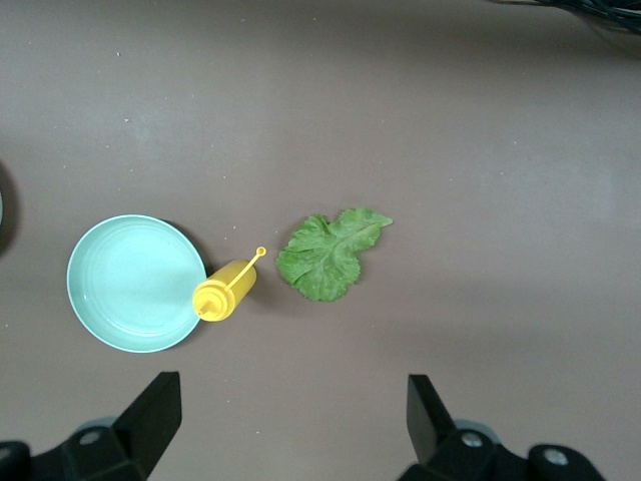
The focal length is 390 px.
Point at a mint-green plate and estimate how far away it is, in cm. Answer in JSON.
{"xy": [134, 271], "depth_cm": 55.9}
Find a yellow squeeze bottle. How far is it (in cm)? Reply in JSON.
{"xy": [218, 295], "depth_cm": 41.7}
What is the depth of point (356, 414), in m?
0.590
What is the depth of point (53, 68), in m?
0.530
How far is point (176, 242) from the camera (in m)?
0.549
